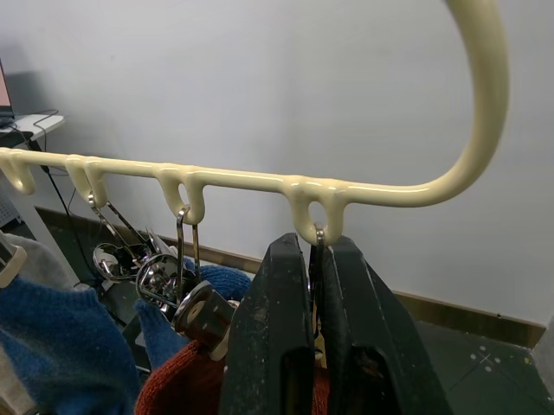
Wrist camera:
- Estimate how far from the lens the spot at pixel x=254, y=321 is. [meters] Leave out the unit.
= 0.065
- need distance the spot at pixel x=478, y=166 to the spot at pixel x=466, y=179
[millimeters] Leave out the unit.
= 4
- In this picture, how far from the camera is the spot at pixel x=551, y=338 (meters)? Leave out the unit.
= 0.848
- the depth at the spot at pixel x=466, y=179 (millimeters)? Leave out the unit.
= 73
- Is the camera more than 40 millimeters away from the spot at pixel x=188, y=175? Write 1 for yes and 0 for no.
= 1
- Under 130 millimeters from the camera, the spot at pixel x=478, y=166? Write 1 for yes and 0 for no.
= 1
